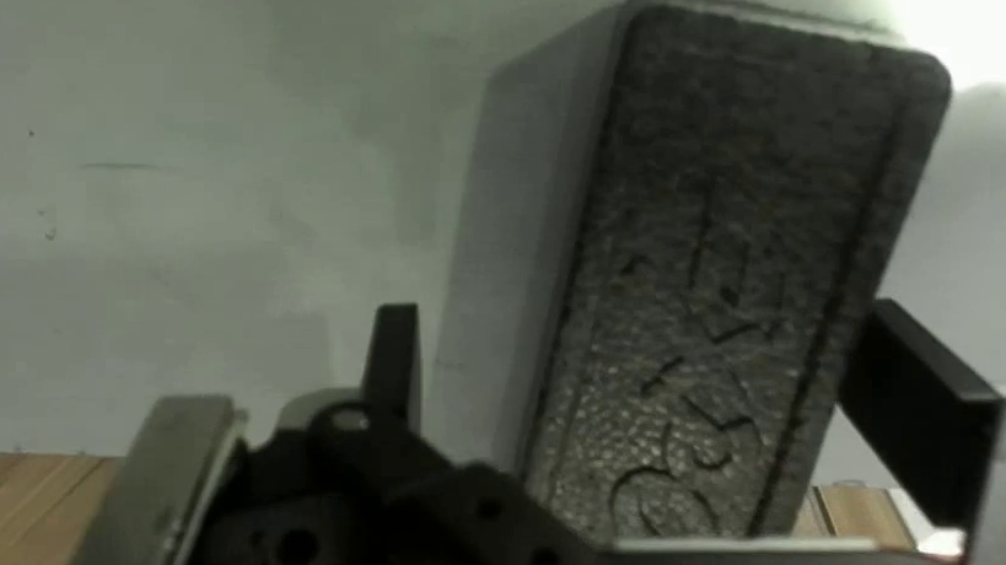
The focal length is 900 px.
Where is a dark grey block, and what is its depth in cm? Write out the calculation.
Location: (737, 214)
Edges: (572, 247), (860, 321)
Span in the image = sqrt((860 - 572)^2 + (321 - 247)^2) = 297 px
Physical span ≈ 4.9 cm
Distance from the camera = focal length * physical span / span in the image = 900 * 4.9 / 297 = 14.8 cm
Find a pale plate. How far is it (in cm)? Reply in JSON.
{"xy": [183, 92], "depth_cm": 18.6}
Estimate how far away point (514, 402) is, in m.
0.190
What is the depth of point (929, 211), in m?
0.166
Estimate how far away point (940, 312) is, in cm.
17.0
